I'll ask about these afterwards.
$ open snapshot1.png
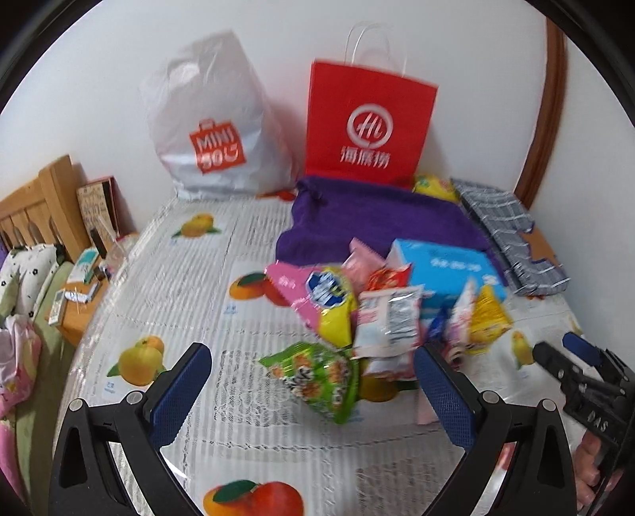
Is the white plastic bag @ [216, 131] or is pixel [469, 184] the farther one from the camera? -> pixel [469, 184]
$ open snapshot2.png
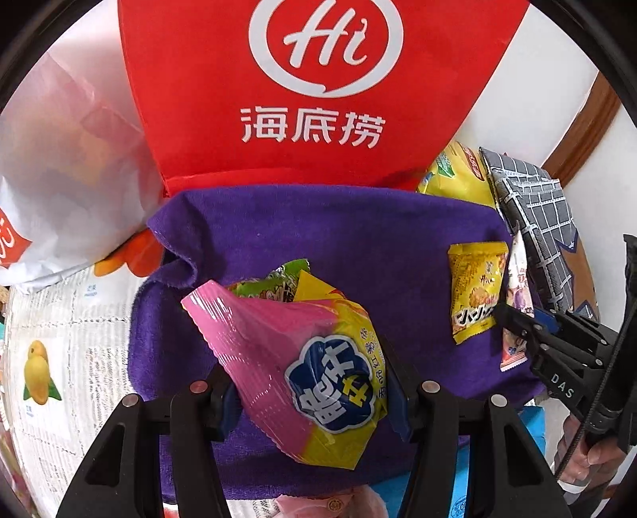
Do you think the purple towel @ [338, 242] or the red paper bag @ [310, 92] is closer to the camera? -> the red paper bag
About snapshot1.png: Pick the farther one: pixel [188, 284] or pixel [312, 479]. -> pixel [188, 284]
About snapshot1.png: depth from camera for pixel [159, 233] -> about 13.7 inches
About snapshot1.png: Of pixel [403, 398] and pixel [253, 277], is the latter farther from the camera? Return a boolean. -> true
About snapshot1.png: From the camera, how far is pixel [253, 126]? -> about 13.1 inches
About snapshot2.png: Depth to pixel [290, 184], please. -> about 7.1 inches
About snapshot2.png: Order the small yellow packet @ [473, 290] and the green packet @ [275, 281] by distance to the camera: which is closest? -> the green packet
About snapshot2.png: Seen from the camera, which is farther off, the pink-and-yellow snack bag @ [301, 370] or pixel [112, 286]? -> pixel [112, 286]
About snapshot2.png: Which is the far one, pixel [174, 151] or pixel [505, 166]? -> pixel [505, 166]
